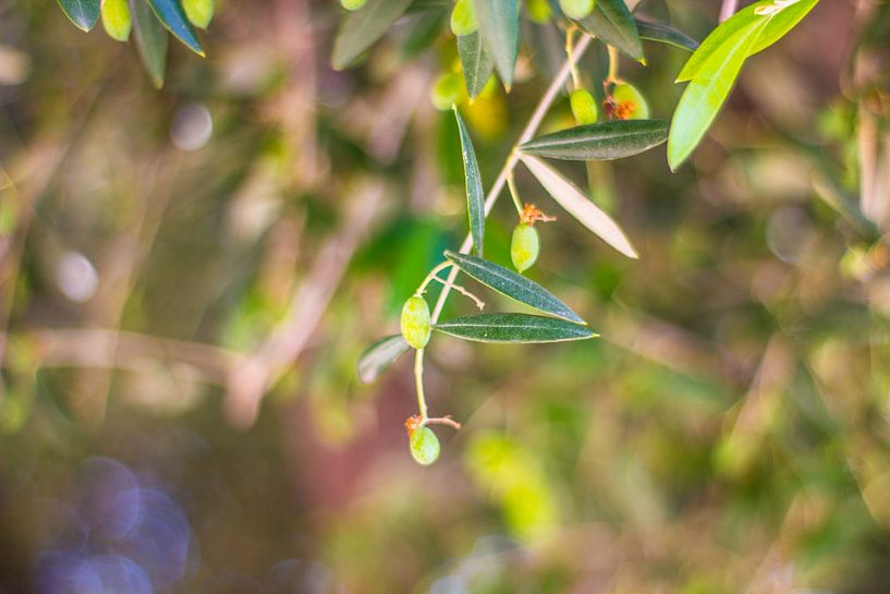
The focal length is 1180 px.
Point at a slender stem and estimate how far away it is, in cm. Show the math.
Position in the image: (515, 159)
Edge pixels: (433, 323), (585, 35)
Span in the image = √((585 - 433)² + (323 - 35)²) = 326 px
Actual span ≈ 10.3 cm
Distance from the camera = focal length × actual span / span in the image = 1180 × 10.3 / 326 = 37.3 cm
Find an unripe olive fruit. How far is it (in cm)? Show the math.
Position in the image: (415, 322)
Edge pixels: (414, 295), (416, 348)
Span in the image = √((416 - 414)² + (348 - 295)²) = 53 px
Actual span ≈ 1.5 cm
Distance from the camera = focal length × actual span / span in the image = 1180 × 1.5 / 53 = 33.4 cm
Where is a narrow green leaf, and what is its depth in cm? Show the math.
Position in the image: (512, 327)
Edge pixels: (434, 327), (595, 334)
Span in the image = √((595 - 434)² + (334 - 327)²) = 161 px
Actual span ≈ 4.9 cm
Distance from the camera = focal length × actual span / span in the image = 1180 × 4.9 / 161 = 35.9 cm
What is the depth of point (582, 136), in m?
0.366
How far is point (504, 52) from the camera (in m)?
0.339
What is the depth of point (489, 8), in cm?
33.7
